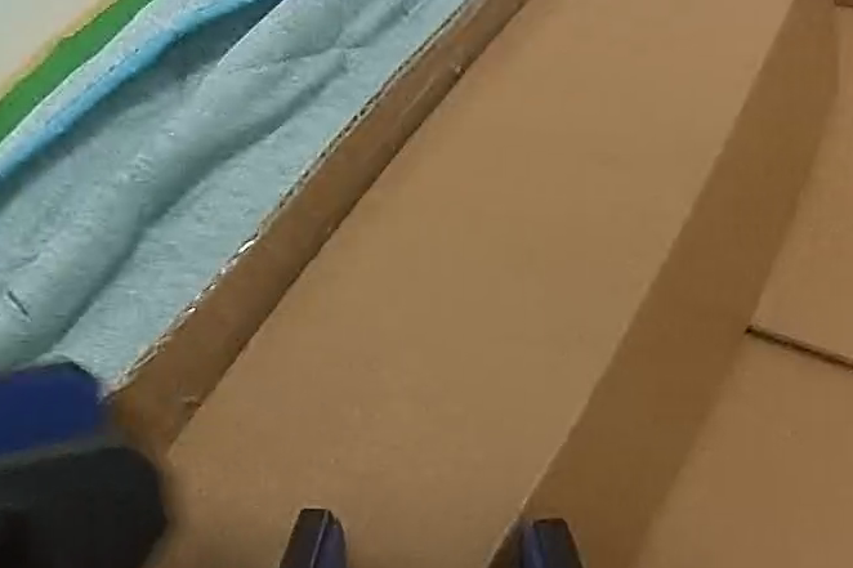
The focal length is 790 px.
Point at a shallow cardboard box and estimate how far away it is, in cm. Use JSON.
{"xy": [513, 334], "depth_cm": 14.9}
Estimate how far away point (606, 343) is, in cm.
14.0
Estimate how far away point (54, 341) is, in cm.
30.2
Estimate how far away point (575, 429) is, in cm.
13.3
